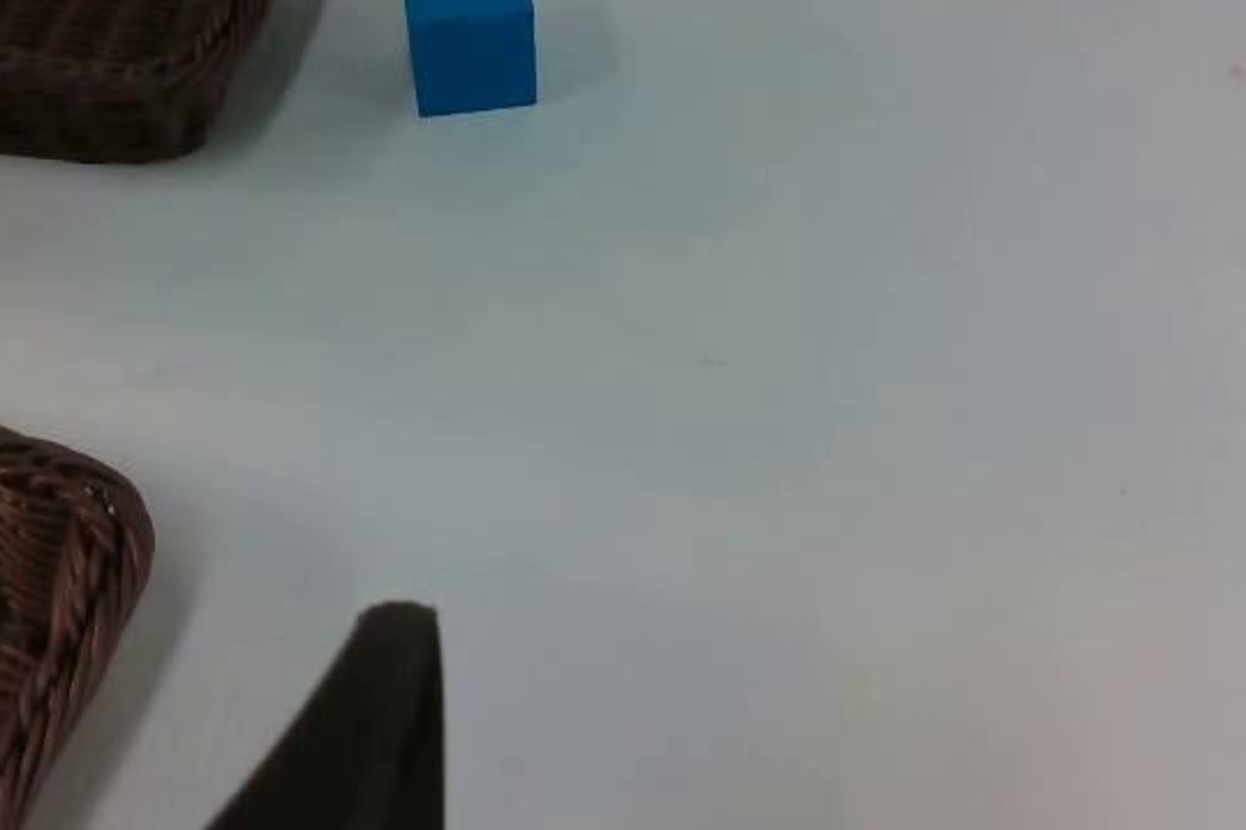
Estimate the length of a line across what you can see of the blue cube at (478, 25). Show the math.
Actual size ≈ 5.0 cm
Edge pixels: (409, 33), (535, 19)
Size in pixels = sqrt((535 - 409)^2 + (33 - 19)^2) = 127 px
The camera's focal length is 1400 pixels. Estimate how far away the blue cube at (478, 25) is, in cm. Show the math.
Depth = focal length * actual size / size in pixels = 1400 * 5.0 / 127 = 55.1 cm
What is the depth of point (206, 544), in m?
0.453
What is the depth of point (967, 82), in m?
0.581
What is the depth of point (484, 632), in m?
0.428
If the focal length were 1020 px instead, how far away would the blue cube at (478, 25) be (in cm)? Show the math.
Depth = focal length * actual size / size in pixels = 1020 * 5.0 / 127 = 40.2 cm
